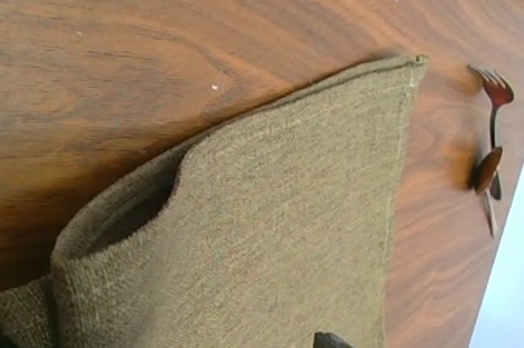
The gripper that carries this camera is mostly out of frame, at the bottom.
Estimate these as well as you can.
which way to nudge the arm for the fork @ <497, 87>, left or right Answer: right
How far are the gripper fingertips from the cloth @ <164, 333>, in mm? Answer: 36
